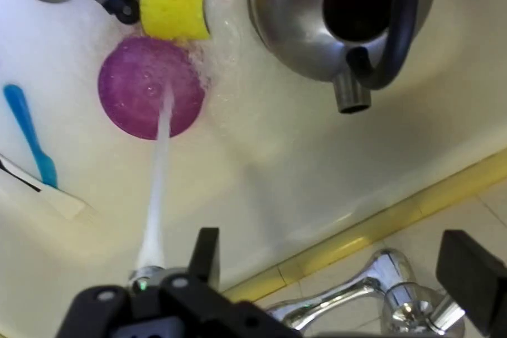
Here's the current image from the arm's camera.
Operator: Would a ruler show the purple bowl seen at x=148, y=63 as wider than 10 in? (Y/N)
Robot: N
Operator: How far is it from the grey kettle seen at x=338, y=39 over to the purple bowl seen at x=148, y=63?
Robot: 8.2 in
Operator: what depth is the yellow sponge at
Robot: 18.0 in
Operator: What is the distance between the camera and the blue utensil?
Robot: 19.9 in
